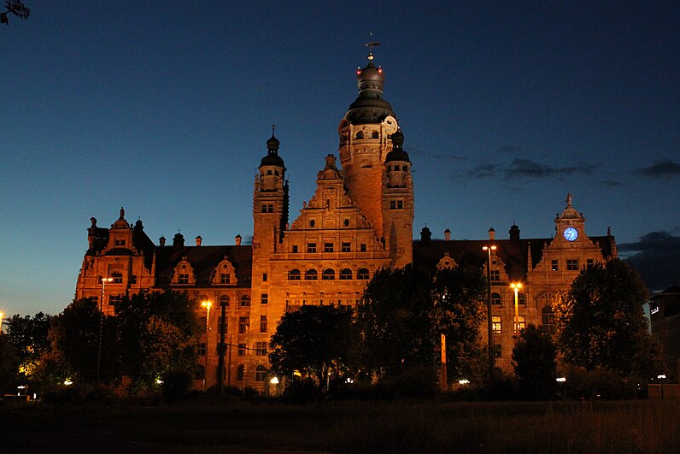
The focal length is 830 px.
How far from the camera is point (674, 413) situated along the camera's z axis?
22522 mm

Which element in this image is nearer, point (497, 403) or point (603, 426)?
point (603, 426)

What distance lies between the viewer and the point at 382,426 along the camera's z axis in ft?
77.6

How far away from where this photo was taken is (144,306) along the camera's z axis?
7852 cm

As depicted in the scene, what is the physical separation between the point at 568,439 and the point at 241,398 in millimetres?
35264

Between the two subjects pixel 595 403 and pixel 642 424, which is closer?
pixel 642 424

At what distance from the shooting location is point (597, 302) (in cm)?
7229

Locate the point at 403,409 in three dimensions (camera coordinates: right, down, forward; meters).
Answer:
(2.26, 6.50, 29.40)

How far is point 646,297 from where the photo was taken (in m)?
72.7

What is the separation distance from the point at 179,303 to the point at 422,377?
36580 mm

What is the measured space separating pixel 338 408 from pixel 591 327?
37123 millimetres

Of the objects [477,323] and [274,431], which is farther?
[477,323]

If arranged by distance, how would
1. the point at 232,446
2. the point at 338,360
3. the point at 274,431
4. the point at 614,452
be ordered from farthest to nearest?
the point at 338,360, the point at 274,431, the point at 232,446, the point at 614,452

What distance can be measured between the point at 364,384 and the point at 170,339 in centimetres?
2988

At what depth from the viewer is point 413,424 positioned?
23.5 meters

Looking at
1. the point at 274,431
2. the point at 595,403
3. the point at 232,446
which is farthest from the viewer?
the point at 595,403

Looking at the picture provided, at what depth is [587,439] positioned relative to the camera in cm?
2034

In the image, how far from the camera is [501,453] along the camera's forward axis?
68.8ft

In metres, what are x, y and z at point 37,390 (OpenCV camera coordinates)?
(-29.28, 15.78, 79.97)

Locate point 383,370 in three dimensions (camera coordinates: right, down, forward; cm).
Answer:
(374, 1244, 7162)

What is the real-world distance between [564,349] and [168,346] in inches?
1410

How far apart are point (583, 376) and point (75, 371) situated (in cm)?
4863

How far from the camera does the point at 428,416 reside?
25247 mm
